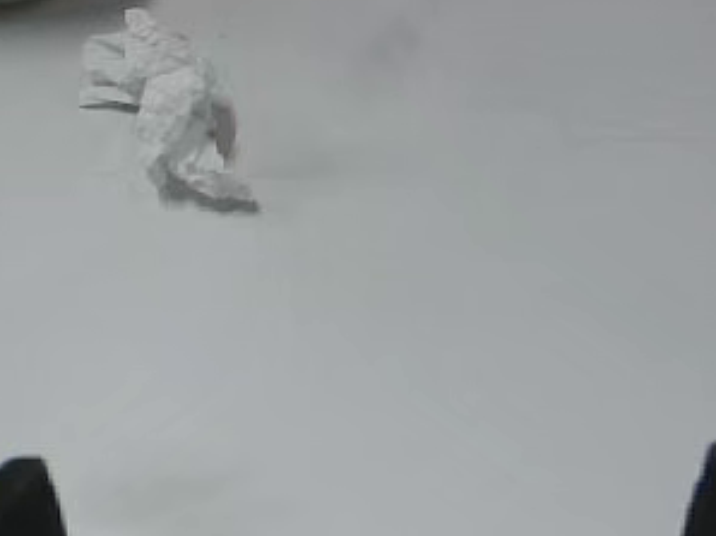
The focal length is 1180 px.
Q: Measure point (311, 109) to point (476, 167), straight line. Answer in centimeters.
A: 7.2
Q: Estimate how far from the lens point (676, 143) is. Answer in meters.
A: 0.446
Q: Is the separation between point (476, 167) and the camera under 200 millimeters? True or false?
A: false
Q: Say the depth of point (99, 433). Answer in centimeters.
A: 37.0
